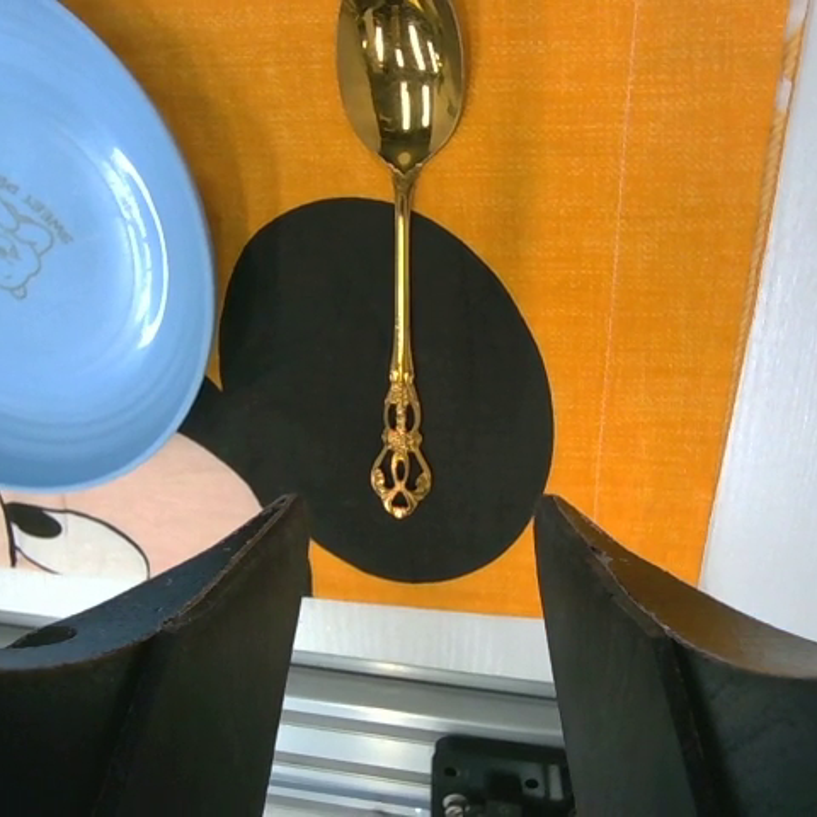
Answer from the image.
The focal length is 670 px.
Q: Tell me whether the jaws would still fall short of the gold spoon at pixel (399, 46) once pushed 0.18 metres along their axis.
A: No.
